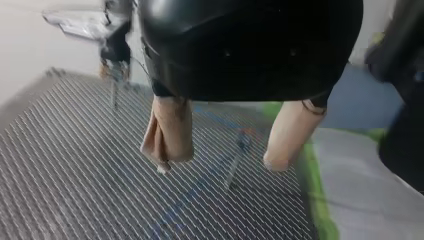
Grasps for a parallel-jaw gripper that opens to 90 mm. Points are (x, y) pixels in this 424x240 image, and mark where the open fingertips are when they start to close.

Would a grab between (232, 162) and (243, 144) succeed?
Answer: Yes

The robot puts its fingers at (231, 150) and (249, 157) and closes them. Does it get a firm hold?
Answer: Yes

